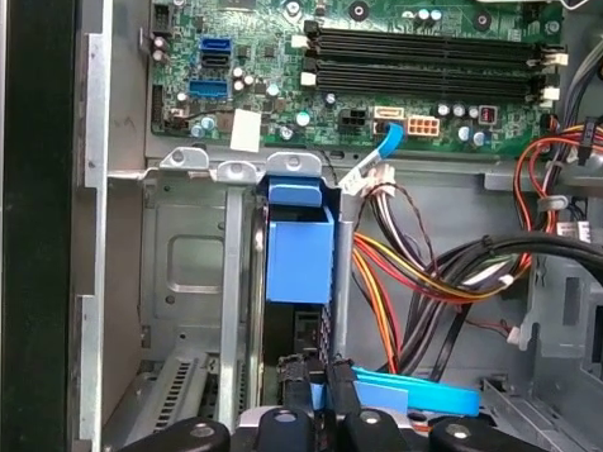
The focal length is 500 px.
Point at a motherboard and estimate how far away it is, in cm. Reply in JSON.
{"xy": [316, 8], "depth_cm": 29.3}
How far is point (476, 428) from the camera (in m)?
0.108
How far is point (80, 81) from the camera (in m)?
0.141
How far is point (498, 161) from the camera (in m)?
0.314
